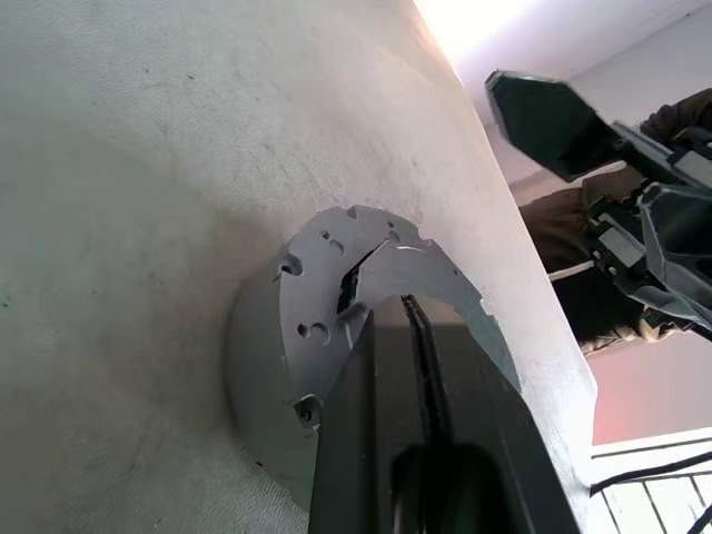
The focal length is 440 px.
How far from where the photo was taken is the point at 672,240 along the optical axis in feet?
0.398

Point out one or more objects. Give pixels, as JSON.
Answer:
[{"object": "round motor housing", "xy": [250, 368]}]

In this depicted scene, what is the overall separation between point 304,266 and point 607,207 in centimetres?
13.2

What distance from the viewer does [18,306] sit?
0.091 meters

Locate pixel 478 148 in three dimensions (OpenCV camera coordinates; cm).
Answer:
(16.9, -16.3, 64.1)

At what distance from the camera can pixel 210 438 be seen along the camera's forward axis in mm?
111

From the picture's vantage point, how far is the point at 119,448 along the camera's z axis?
94mm

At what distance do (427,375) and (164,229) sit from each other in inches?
3.66

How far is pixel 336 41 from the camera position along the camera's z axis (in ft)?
1.025

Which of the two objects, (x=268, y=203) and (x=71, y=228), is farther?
(x=268, y=203)

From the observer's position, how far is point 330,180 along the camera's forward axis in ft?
0.732

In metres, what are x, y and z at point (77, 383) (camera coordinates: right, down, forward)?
(-0.062, 0.027, 0.093)

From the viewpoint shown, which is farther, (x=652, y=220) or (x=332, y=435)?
(x=652, y=220)

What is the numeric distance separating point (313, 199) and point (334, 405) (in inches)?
5.78

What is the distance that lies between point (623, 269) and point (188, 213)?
15.8cm

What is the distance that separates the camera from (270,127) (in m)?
0.198

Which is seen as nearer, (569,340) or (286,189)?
(286,189)

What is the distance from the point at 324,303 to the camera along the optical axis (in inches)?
4.21
